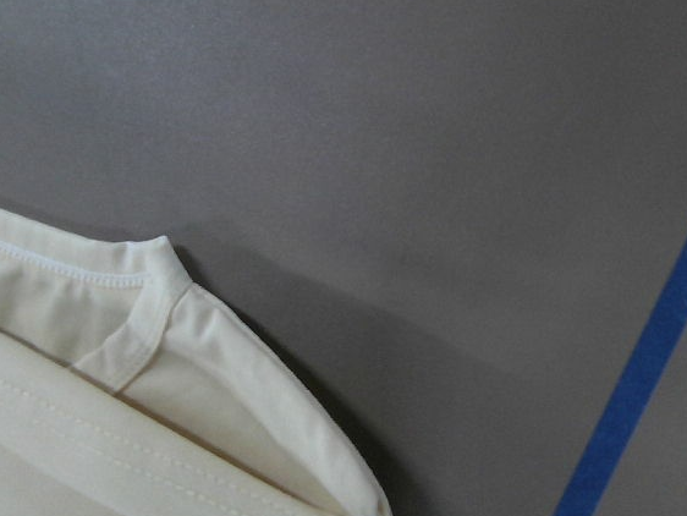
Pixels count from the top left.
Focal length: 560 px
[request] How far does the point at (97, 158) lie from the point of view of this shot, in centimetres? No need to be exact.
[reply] 21 cm
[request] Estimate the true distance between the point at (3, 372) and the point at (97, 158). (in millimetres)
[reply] 86 mm
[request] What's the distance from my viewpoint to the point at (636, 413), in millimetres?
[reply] 176 mm
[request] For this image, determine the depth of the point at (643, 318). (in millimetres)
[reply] 175 mm
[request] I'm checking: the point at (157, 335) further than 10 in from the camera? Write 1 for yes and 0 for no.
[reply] 0
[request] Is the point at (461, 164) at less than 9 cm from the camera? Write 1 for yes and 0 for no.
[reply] 0
